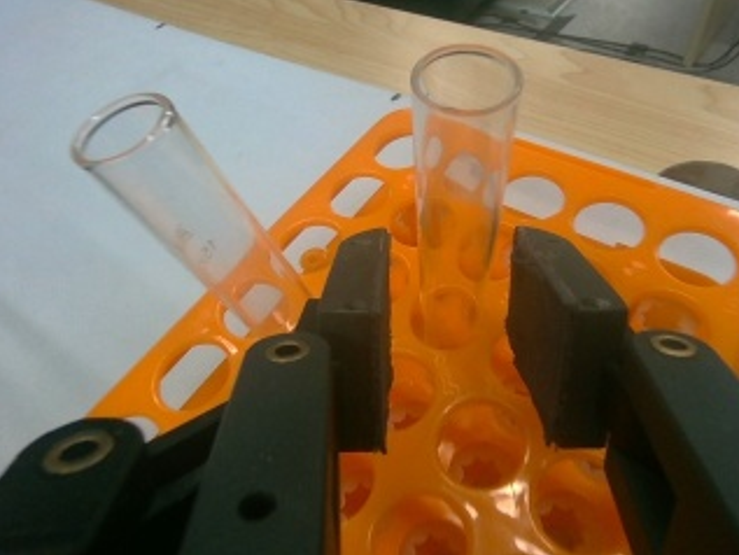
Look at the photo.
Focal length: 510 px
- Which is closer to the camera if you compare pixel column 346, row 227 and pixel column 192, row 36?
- Pixel column 346, row 227.
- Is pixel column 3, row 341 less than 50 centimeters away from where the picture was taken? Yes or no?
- Yes.
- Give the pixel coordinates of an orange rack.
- column 726, row 248
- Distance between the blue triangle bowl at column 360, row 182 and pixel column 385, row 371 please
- No blue triangle bowl in this image.
